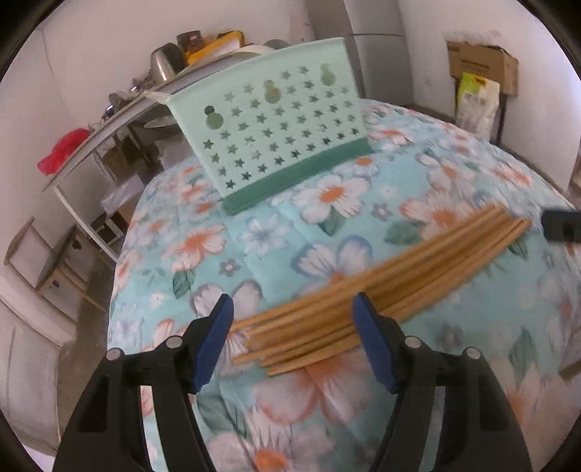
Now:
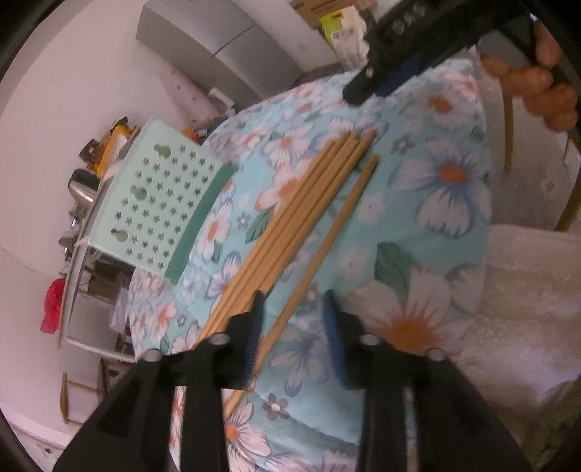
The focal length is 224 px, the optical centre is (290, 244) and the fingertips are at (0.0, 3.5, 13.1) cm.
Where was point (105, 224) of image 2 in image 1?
[206, 94]
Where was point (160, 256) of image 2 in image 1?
[238, 175]
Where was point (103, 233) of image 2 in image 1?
[195, 102]
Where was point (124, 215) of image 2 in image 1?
[235, 102]
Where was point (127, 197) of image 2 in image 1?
[255, 86]
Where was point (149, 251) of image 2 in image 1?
[230, 160]
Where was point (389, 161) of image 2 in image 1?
[538, 264]
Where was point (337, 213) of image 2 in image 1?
[494, 278]
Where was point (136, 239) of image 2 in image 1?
[227, 137]
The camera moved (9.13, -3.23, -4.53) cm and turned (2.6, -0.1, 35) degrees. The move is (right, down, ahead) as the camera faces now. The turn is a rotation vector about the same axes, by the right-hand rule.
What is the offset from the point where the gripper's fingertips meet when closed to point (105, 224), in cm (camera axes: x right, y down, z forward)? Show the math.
Same point in image 1: (206, 94)
Lens distortion: too large to triangulate
Depth ≈ 20.0 cm
Right of the camera ≈ -22.2 cm
Down from the camera ≈ -2.5 cm
From the fingertips = (right, down, depth) - fingertips = (-22.2, -2.5, 20.0) - (0.0, 3.5, 13.1) = (-22.2, -6.0, 6.9) cm
Between the fingers? no
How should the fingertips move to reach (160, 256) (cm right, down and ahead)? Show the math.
Same point in image 1: (238, 175)
Lens distortion: too large to triangulate
Depth ≈ 25.6 cm
Right of the camera ≈ -16.9 cm
Down from the camera ≈ 1.6 cm
From the fingertips = (right, down, depth) - fingertips = (-16.9, 1.6, 25.6) - (0.0, 3.5, 13.1) = (-16.9, -1.9, 12.5) cm
Between the fingers? no
